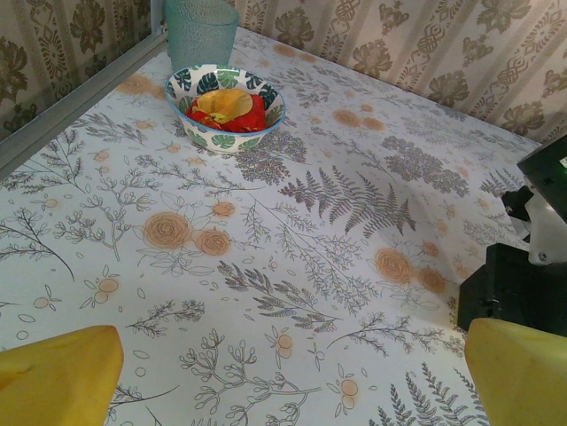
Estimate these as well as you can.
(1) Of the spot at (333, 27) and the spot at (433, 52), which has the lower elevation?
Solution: the spot at (333, 27)
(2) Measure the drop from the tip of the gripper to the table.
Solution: 16.9 centimeters
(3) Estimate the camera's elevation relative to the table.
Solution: 25.9 centimeters
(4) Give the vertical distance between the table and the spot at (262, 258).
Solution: 0.0 centimeters
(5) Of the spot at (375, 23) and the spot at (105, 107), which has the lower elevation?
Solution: the spot at (105, 107)
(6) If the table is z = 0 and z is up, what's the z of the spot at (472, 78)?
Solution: 5.3 centimeters
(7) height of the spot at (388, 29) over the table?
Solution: 7.4 centimeters
